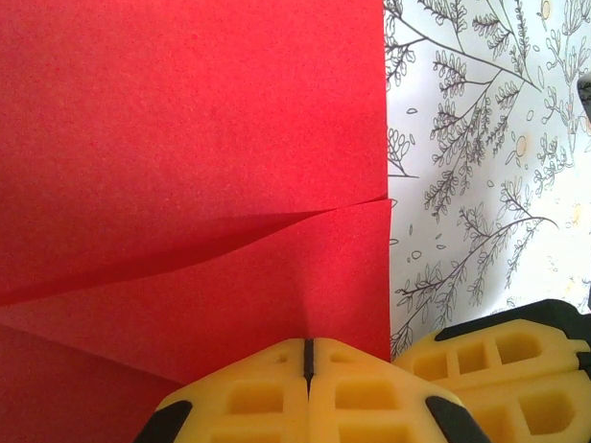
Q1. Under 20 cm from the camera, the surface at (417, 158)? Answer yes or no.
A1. Yes

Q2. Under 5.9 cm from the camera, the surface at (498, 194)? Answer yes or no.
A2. No

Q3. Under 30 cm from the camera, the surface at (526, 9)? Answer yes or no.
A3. Yes

